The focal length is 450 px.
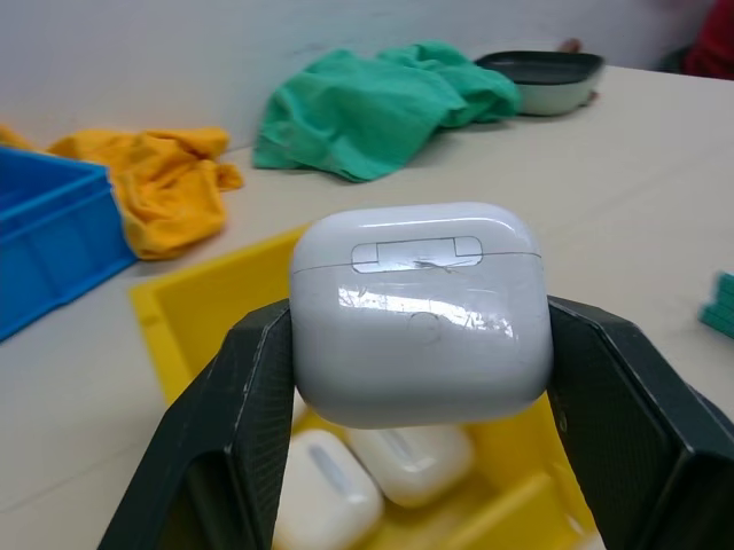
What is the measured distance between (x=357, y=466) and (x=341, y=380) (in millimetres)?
123

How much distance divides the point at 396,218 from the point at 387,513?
5.68 inches

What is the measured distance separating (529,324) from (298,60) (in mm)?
650

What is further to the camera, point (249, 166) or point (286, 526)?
point (249, 166)

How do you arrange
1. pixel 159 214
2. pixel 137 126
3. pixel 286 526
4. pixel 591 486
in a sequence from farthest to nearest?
pixel 137 126
pixel 159 214
pixel 286 526
pixel 591 486

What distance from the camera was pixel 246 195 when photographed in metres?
0.502

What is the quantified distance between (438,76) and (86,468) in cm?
54.2

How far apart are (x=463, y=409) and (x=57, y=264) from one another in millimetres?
370

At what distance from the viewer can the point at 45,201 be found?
13.04 inches

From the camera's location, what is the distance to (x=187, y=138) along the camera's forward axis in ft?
1.746

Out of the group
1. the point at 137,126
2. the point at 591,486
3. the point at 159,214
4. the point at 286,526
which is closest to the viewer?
the point at 591,486

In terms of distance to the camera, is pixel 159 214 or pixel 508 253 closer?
pixel 508 253

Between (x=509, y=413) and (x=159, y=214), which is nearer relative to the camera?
(x=509, y=413)

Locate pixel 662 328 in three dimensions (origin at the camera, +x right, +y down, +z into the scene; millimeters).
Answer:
(177, 31, 268)

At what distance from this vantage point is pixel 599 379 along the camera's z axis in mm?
71

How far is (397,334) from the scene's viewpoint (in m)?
0.084

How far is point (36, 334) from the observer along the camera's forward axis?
33.0 centimetres

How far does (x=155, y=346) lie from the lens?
0.183 m

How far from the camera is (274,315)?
0.091 meters

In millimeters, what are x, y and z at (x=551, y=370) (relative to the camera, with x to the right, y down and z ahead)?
(36, 18, 88)

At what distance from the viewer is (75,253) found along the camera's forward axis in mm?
358

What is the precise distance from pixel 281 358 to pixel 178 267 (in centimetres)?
33.5

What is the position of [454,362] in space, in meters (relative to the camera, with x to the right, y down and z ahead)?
(0.016, 0.016, 0.083)
